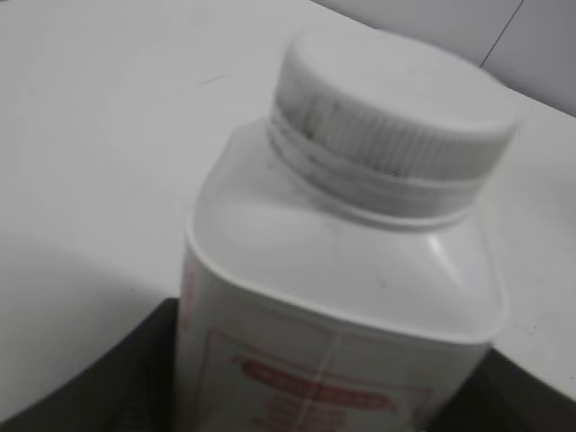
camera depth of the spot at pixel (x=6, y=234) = 7 inches
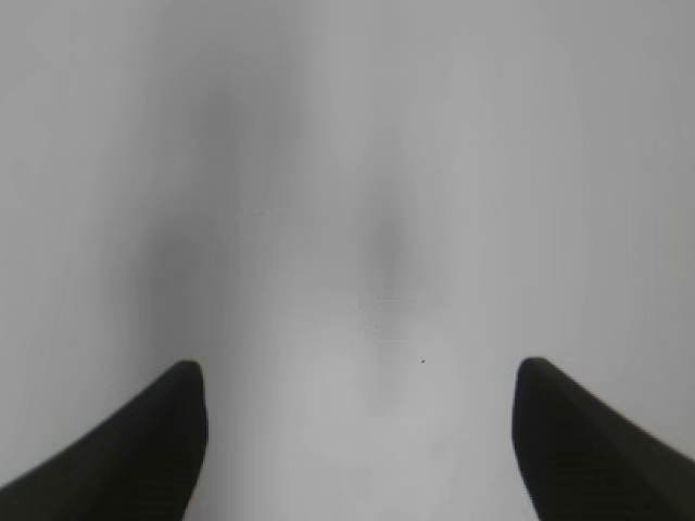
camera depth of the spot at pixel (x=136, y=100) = 10 inches
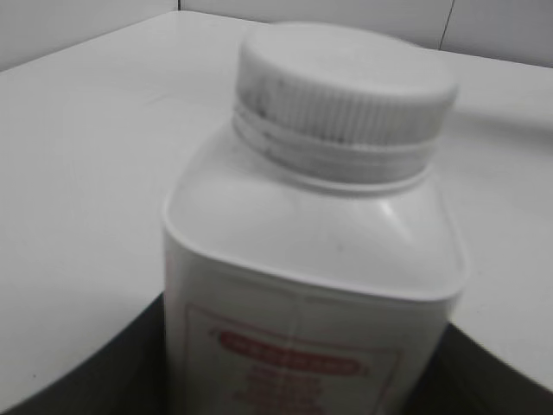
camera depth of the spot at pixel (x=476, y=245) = 10 inches
